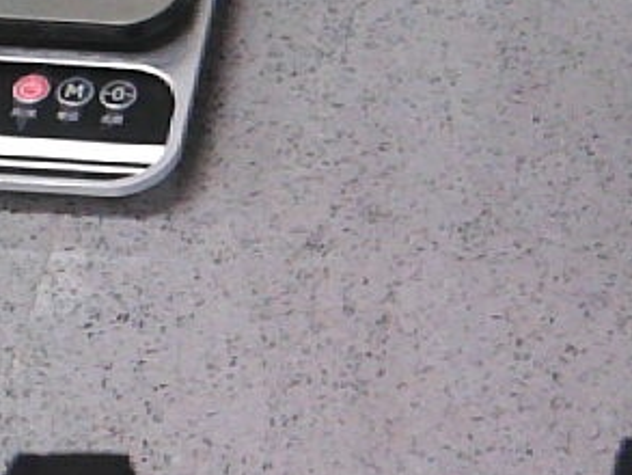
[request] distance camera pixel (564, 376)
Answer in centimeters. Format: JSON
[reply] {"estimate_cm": 31.4}
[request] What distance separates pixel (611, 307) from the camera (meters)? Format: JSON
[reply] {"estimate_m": 0.327}
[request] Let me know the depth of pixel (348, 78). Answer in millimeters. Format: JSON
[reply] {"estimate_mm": 386}
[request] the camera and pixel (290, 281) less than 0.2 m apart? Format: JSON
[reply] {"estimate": false}
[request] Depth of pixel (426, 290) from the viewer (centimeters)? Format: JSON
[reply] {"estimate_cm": 33.3}
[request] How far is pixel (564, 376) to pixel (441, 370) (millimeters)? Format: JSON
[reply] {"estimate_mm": 36}
